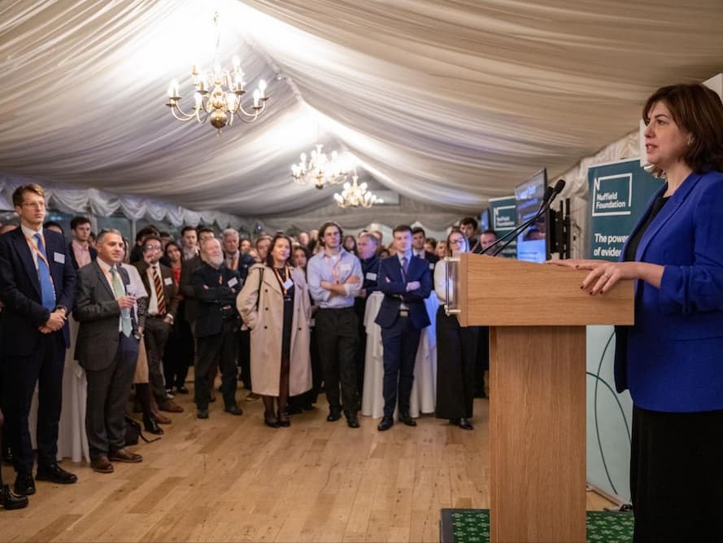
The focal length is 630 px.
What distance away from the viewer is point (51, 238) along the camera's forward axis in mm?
3932

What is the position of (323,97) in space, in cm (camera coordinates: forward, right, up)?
(665, -40, 183)

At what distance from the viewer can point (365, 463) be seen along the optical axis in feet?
14.5

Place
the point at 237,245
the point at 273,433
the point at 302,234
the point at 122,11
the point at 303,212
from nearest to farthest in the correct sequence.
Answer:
1. the point at 122,11
2. the point at 273,433
3. the point at 237,245
4. the point at 302,234
5. the point at 303,212

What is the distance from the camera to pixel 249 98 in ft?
22.2

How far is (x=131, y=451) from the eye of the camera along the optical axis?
15.4ft

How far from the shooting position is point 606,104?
355 cm

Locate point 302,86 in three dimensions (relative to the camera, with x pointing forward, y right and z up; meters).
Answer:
(6.75, -0.63, 1.97)

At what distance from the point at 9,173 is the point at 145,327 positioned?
3363mm

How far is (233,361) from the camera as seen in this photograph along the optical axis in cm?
604

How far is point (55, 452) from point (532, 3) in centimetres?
377

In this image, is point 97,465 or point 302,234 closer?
point 97,465

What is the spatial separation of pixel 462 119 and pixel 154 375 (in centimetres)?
345

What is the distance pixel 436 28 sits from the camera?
3057 mm

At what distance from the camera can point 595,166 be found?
4.28m

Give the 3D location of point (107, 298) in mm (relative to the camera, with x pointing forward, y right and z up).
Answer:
(4159, -1668, -176)

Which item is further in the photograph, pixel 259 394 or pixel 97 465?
pixel 259 394

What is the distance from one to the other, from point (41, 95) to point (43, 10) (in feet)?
5.03

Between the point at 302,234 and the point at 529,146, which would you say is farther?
the point at 302,234

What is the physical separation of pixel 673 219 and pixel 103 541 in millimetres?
2949

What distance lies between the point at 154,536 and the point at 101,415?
1349 millimetres

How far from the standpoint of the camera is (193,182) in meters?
10.3

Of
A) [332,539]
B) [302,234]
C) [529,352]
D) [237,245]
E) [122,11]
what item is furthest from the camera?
[302,234]
